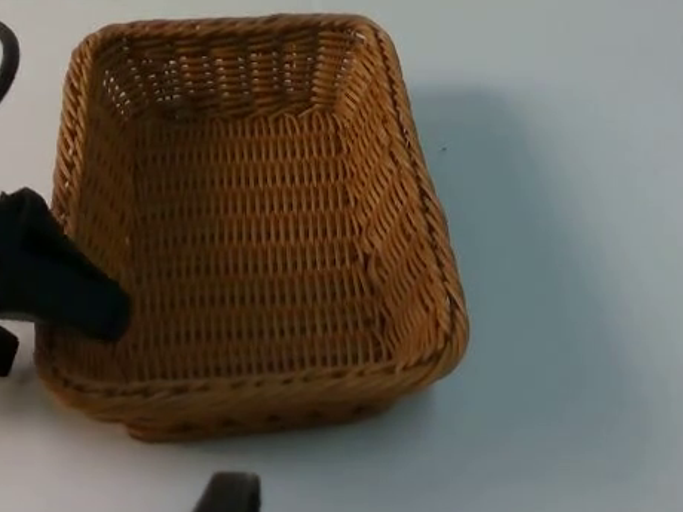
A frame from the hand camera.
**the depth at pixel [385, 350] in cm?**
48.7 centimetres

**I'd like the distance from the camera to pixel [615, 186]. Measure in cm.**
59.1 centimetres

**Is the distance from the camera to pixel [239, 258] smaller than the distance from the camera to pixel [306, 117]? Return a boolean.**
true

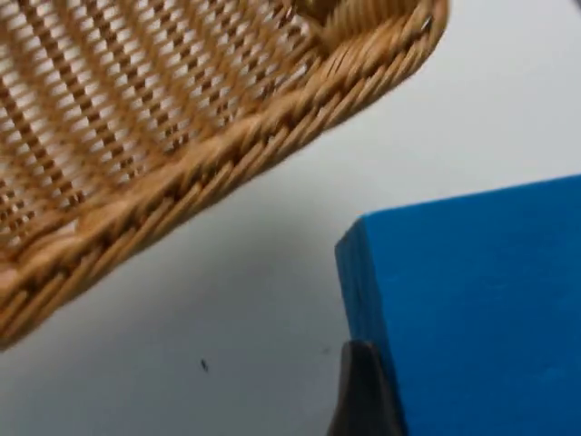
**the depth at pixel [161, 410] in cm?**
31.8 centimetres

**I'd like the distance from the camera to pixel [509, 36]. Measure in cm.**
42.3 centimetres

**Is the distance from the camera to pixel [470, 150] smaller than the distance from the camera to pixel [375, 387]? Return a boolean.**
false

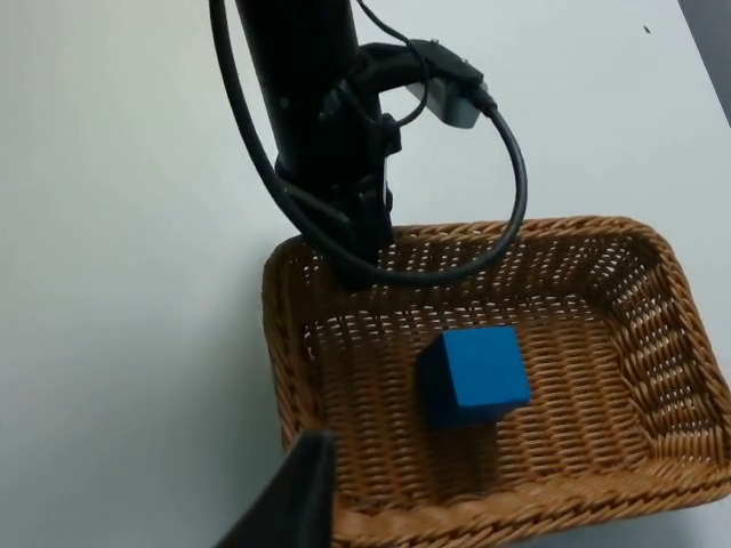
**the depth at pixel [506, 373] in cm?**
44.6 centimetres

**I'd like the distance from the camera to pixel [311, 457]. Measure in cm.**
10.1 centimetres

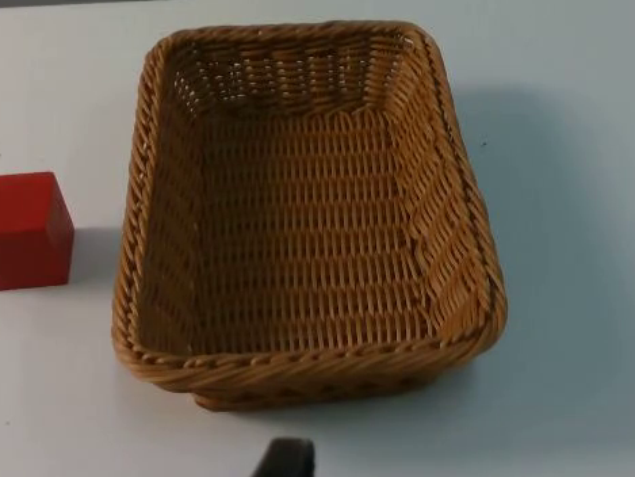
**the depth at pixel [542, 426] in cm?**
44.1 centimetres

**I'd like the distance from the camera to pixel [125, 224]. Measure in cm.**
45.6 centimetres

